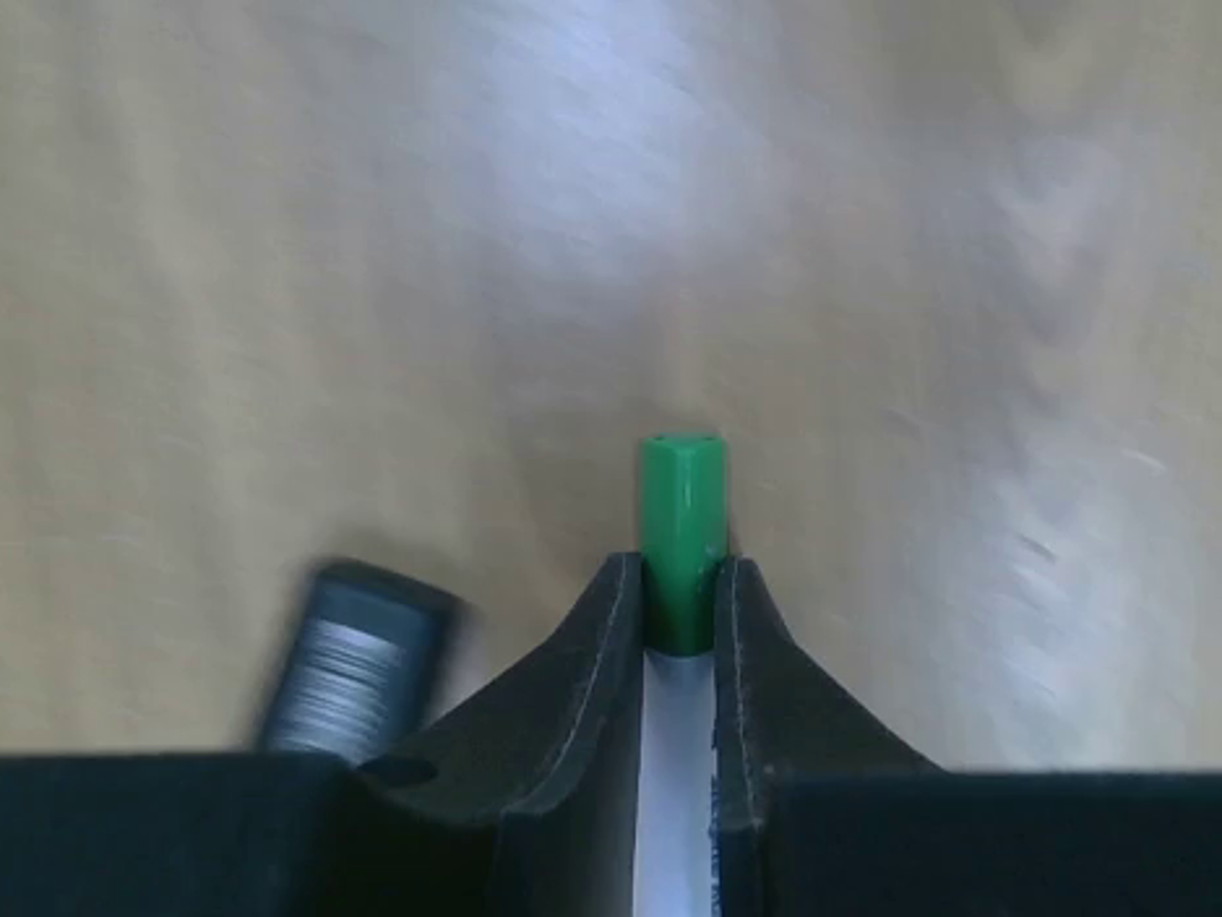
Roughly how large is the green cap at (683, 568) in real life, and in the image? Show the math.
Actual size ≈ 3.0 cm
Edges: (683, 433), (683, 655)
Size in pixels = 655 − 433 = 222 px
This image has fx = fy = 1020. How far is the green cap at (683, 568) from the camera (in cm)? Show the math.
Distance = focal length × actual size ÷ size in pixels = 1020 × 3.0 ÷ 222 = 13.8 cm
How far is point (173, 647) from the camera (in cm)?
15.6
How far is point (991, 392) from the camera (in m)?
0.152
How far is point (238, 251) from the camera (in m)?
0.147
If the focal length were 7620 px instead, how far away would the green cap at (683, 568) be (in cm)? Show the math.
Distance = focal length × actual size ÷ size in pixels = 7620 × 3.0 ÷ 222 = 103.0 cm
